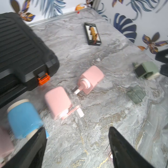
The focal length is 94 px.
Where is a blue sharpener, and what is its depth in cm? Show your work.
Pixel: (24, 117)
Opposite edges: (14, 107), (31, 132)
Apparent size = √((31 - 14)² + (132 - 107)²) = 30 px
True size ≈ 6.2 cm
Depth = focal length × true size / apparent size = 94 × 6.2 / 30 = 19.4 cm
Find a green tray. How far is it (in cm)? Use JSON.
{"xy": [136, 94], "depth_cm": 40.1}
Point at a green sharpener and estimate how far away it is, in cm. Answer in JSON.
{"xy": [146, 69], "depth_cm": 40.5}
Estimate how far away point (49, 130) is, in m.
0.270
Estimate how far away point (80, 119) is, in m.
0.303
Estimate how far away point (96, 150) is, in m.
0.275
